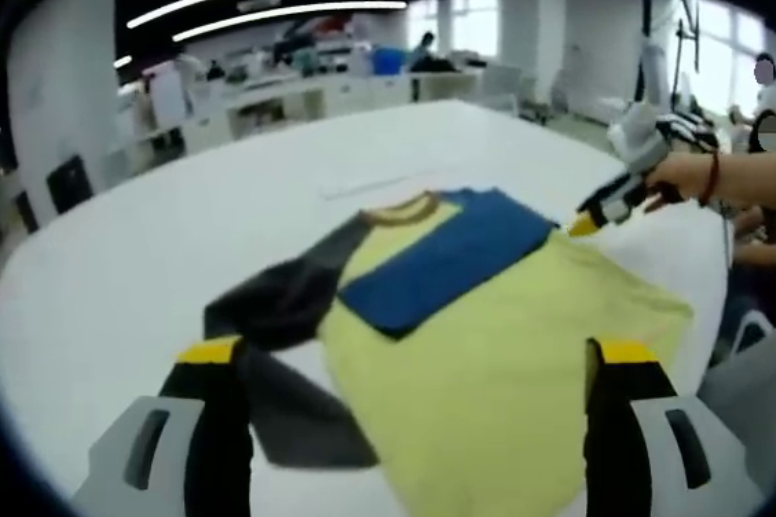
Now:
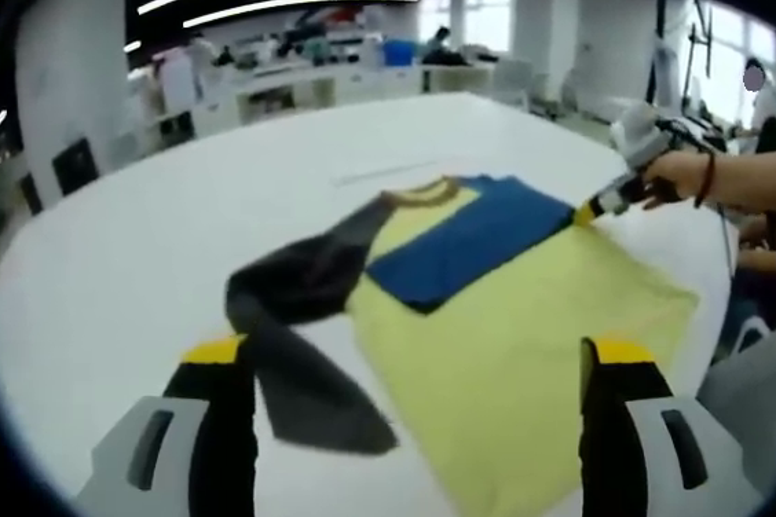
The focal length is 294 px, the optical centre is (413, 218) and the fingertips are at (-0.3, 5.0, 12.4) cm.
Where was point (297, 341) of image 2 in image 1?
[271, 367]
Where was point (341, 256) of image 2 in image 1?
[314, 281]
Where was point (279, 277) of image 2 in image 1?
[255, 303]
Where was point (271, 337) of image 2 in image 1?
[246, 363]
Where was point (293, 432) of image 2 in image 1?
[269, 453]
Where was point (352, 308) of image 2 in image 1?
[324, 334]
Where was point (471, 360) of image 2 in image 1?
[445, 385]
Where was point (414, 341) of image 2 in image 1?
[387, 367]
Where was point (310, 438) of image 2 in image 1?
[285, 458]
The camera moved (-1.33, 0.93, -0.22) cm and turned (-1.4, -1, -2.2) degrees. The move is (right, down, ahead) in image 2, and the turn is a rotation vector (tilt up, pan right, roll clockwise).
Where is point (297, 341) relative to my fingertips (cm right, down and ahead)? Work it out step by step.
In image 1: (271, 367)
Lens distortion: too large to triangulate
Estimated depth: about 22.5 cm
Right of the camera: about -10.1 cm
Down from the camera: about 10.7 cm
From the fingertips = (right, down, depth) - fingertips = (-10.1, 10.7, 22.5) - (-0.3, 5.0, 12.4) = (-9.8, 5.7, 10.1) cm
If I closed now, would that point be between the fingertips? no
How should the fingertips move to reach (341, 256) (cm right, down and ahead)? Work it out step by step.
In image 1: (314, 281)
Lens distortion: too large to triangulate
Estimated depth: about 31.5 cm
Right of the camera: about -7.9 cm
Down from the camera: about 4.2 cm
From the fingertips = (right, down, depth) - fingertips = (-7.9, 4.2, 31.5) - (-0.3, 5.0, 12.4) = (-7.6, -0.8, 19.1) cm
If I closed now, would that point be between the fingertips? no
